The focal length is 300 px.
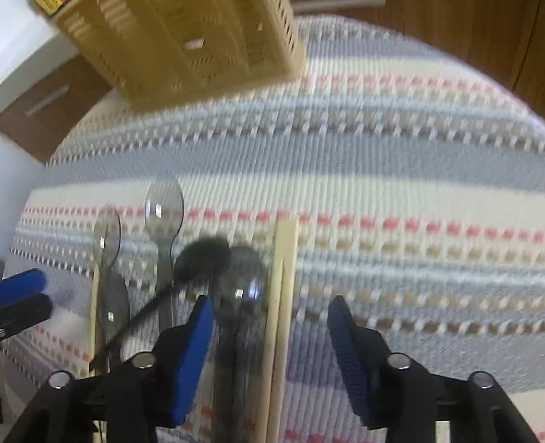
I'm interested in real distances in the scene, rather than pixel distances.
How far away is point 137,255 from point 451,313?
21.1 centimetres

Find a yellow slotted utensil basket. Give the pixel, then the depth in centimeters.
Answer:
[189,21], 17.2 centimeters

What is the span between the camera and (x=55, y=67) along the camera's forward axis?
0.313m

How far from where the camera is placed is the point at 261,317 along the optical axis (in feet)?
0.528

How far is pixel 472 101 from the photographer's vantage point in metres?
0.175

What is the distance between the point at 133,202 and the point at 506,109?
310 mm

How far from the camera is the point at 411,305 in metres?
0.141

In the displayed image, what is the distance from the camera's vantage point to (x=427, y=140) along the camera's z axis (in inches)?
6.84

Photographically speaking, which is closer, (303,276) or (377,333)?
(377,333)

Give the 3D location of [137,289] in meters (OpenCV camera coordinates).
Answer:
(-0.096, 0.048, 0.191)

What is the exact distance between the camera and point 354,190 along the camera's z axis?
17.5cm

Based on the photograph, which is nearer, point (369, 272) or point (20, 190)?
point (369, 272)

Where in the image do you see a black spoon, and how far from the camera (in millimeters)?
(202, 256), 184 millimeters

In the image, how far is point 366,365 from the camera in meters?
0.077

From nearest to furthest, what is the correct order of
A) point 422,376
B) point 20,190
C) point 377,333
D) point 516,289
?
point 422,376
point 377,333
point 516,289
point 20,190

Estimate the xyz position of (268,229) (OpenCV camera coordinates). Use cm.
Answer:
(-0.2, 0.5, 18.1)

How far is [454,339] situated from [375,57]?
8.76 inches

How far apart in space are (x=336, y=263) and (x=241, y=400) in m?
0.094

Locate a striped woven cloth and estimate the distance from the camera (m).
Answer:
(419, 170), 0.168 m

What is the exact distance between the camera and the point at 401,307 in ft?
0.466
